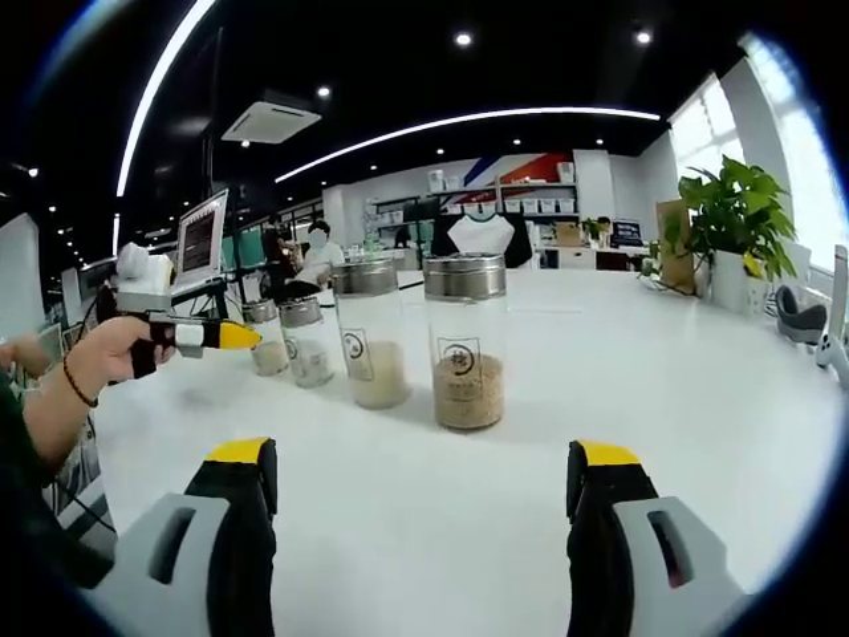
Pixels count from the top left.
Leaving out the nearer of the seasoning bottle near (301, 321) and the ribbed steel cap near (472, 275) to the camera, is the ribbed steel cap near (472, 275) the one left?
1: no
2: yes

1: no

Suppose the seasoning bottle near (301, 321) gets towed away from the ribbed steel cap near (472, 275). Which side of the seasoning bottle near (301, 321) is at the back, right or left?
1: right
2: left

1: right

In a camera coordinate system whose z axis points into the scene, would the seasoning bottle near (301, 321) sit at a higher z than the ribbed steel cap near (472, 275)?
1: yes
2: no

1: yes

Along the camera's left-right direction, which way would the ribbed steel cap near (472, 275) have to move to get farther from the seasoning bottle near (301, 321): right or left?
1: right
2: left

1: right

